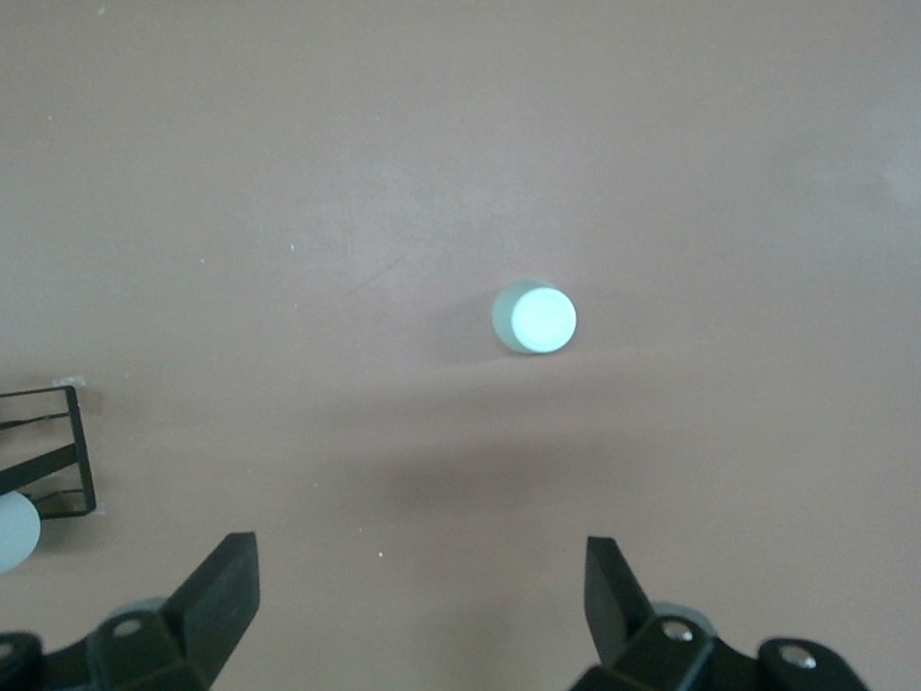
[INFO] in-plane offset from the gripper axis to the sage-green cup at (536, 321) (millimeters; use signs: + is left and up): [-75, 45]
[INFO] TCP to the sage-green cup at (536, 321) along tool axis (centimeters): 31.8
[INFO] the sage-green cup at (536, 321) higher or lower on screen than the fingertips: higher
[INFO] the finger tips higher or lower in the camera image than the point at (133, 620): higher
